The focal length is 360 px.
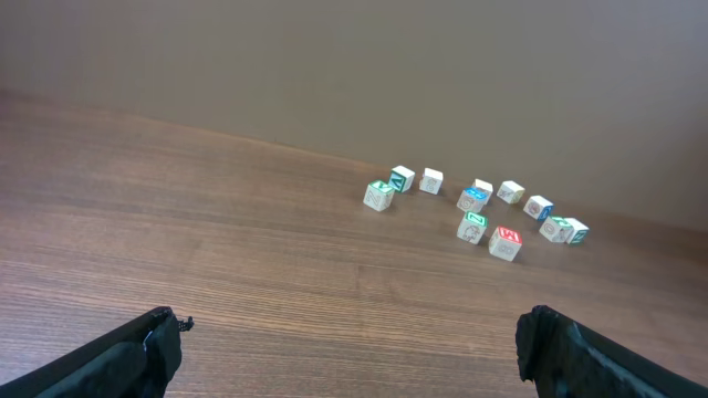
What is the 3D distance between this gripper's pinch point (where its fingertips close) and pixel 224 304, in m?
0.243

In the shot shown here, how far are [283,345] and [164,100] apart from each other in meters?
0.464

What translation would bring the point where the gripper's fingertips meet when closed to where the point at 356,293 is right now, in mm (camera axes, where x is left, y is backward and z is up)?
(-3, -259, -59)

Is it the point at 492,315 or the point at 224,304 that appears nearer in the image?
the point at 224,304

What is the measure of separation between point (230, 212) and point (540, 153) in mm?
550

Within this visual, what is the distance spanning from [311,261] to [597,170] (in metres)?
0.609

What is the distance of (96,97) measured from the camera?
558 mm

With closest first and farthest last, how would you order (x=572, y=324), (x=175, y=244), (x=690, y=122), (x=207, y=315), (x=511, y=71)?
1. (x=572, y=324)
2. (x=207, y=315)
3. (x=175, y=244)
4. (x=511, y=71)
5. (x=690, y=122)

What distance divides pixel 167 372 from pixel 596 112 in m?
0.734

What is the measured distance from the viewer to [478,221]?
1.604 ft

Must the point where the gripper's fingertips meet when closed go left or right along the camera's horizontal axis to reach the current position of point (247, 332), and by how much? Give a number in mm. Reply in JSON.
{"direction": "left", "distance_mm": 86}

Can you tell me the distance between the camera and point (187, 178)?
0.454 m

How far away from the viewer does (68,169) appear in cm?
40.9

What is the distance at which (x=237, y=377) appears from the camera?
0.254 meters

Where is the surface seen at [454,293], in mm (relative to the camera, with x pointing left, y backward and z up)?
(-108, -391, -102)

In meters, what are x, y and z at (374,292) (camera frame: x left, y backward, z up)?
(-0.020, -0.362, -0.093)

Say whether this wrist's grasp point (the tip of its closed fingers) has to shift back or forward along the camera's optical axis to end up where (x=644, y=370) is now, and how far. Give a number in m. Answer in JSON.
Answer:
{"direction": "back", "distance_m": 0.034}

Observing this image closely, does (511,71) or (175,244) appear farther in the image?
(511,71)

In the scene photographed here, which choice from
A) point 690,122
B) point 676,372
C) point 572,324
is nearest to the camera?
point 572,324

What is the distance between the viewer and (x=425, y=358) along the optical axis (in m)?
0.308

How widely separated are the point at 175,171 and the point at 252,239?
0.531ft

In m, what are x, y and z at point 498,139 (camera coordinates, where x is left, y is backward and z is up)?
(-0.255, -0.636, 0.107)

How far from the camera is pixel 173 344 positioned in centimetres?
9.3

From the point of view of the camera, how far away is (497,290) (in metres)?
0.417

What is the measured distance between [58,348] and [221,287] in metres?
0.116

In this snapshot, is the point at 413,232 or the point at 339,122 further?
the point at 339,122

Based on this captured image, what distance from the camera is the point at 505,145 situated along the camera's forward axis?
644 millimetres
